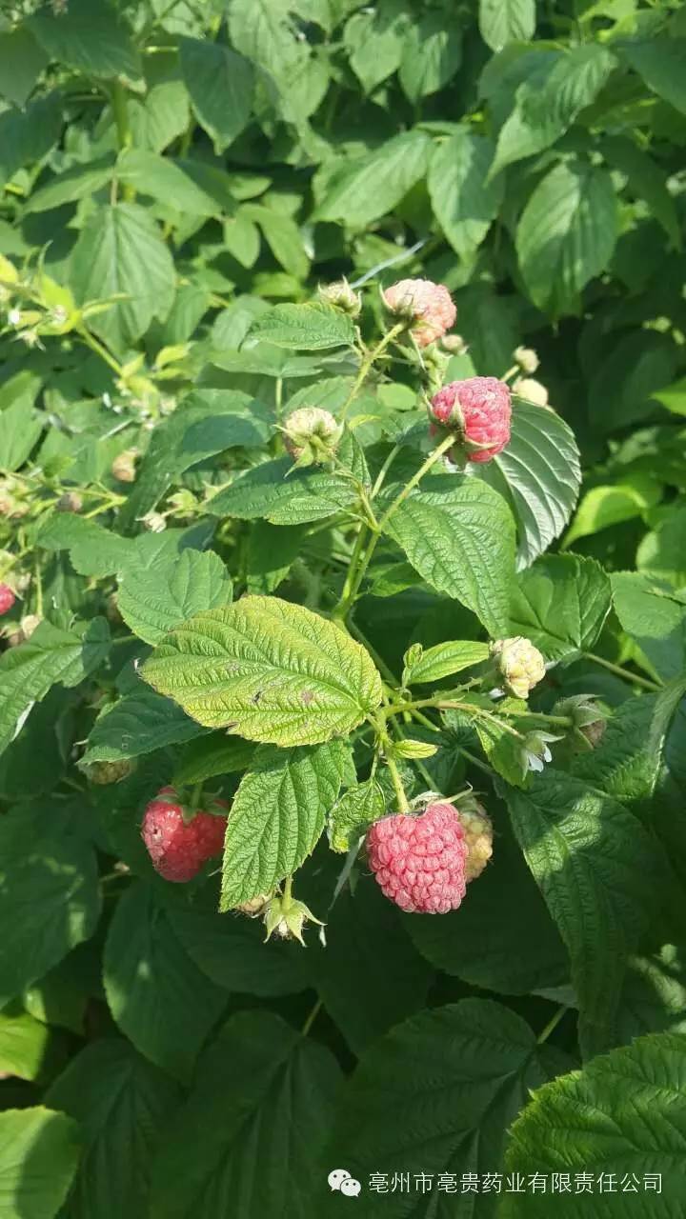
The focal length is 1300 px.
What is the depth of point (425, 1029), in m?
0.330
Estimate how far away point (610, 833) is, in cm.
28.5
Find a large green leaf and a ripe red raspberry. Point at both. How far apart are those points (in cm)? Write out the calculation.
Large green leaf: at (589, 878), depth ≈ 27.9 cm
Ripe red raspberry: at (420, 860), depth ≈ 25.0 cm
Gap across the image ≈ 3.9 cm
Depth gap = 27.9 − 25.0 = 2.9 cm
Straight-line distance = √(gap across the image² + depth gap²) = √(3.9² + 2.9²) = 4.9 cm
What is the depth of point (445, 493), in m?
0.305
